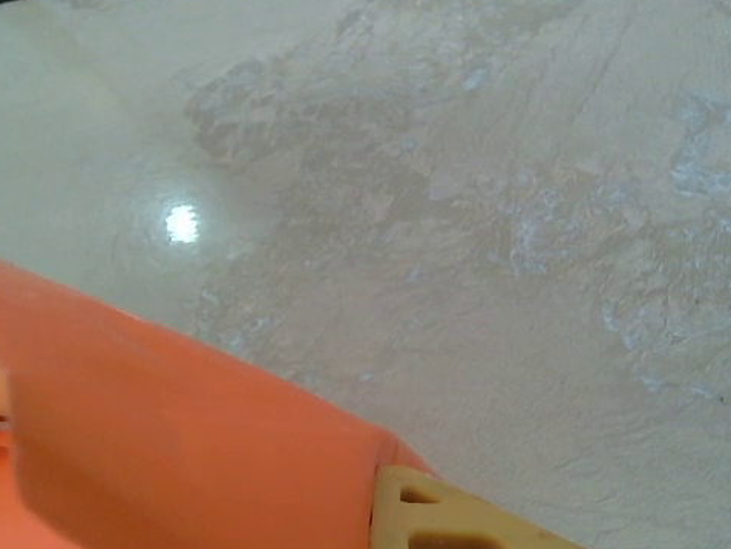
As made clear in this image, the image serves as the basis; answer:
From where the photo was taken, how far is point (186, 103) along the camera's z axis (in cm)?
38.0

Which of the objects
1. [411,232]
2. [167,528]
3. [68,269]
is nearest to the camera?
[167,528]

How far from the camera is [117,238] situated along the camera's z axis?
1.128 ft

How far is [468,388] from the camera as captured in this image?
24.9 cm

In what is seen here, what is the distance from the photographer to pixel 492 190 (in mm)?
289

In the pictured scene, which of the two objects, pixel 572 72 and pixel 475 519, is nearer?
pixel 475 519

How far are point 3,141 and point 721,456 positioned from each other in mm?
456

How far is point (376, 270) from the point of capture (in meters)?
0.287

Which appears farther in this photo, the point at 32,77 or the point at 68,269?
the point at 32,77

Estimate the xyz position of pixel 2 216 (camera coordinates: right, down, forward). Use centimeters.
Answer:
(-22.9, -3.6, 38.0)

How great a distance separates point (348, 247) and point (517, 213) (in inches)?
3.22

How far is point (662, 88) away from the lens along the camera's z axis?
0.288 metres

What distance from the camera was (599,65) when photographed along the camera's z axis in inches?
11.98

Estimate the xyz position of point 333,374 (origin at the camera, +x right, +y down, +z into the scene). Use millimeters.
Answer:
(-14, 45, 269)

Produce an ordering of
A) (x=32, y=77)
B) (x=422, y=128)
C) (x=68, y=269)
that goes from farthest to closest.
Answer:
(x=32, y=77), (x=68, y=269), (x=422, y=128)

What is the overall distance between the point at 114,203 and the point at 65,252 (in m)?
0.040

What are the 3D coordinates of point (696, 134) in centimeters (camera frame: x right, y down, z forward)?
(15.1, -6.4, 27.2)

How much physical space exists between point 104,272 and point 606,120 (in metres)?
0.274

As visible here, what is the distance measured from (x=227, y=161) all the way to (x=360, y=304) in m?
0.128

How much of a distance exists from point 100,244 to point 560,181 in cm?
25.2

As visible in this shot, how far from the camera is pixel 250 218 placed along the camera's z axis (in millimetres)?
323

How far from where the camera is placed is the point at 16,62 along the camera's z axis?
45.7cm

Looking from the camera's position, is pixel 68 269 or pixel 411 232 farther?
pixel 68 269
